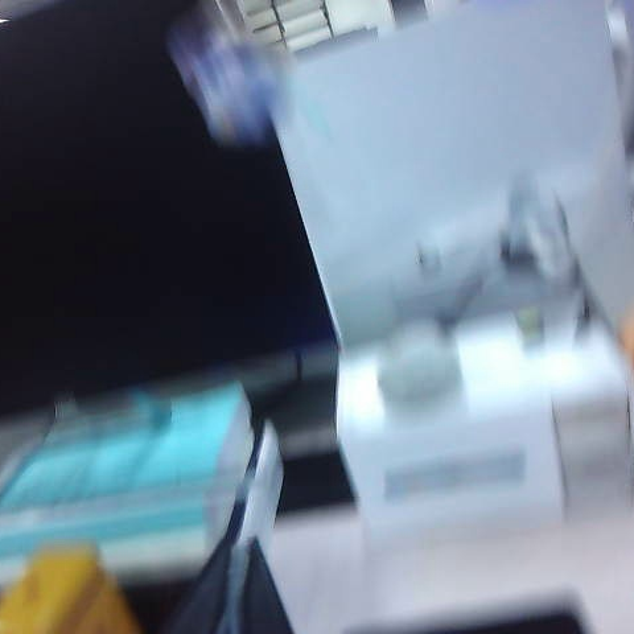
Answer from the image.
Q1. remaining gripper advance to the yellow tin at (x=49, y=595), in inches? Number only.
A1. 7.5

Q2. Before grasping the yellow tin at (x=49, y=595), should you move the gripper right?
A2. no

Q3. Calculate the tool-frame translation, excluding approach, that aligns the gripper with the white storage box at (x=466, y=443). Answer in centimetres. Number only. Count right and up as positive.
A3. 14.6, -27.1

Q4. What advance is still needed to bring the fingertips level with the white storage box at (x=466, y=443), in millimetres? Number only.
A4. 312

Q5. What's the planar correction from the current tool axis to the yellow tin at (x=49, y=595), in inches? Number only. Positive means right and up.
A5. -6.5, -11.9

